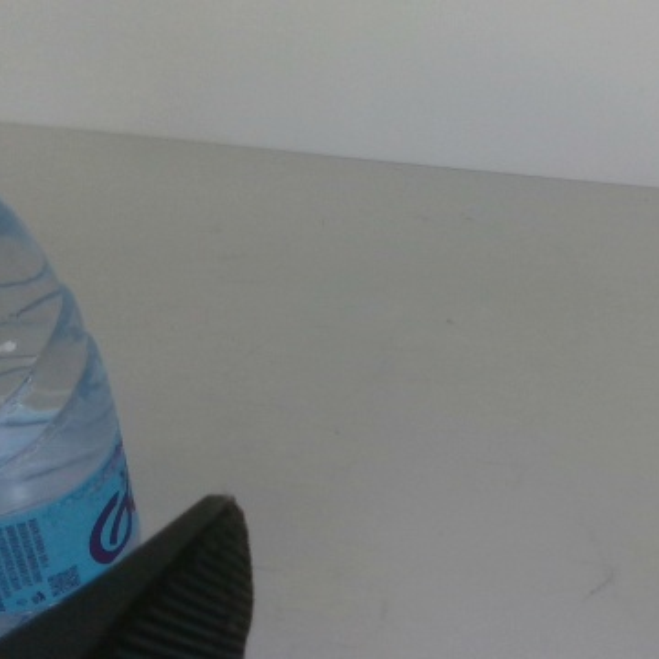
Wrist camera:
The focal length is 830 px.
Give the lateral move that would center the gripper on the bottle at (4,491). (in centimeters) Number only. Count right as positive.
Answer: -12.4
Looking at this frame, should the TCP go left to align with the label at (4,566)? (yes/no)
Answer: yes
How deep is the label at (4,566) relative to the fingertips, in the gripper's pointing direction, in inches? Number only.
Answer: 3.5
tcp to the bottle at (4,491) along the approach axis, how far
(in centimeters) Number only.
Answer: 8.6
